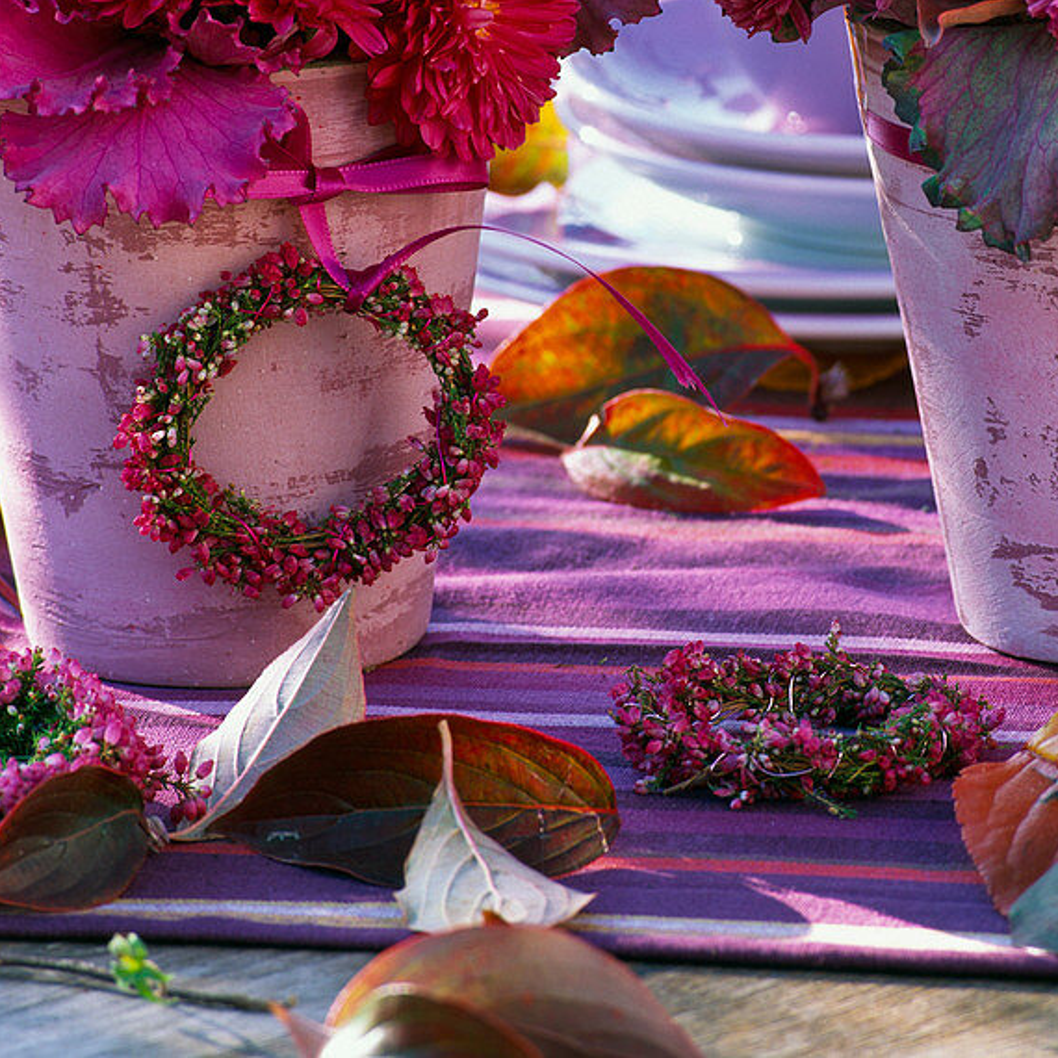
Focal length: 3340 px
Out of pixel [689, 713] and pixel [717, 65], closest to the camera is pixel [689, 713].
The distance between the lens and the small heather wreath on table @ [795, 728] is 74.1 cm.
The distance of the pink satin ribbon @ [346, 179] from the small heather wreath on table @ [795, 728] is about 16.4 cm.
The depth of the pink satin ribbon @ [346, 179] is 77.7 cm.
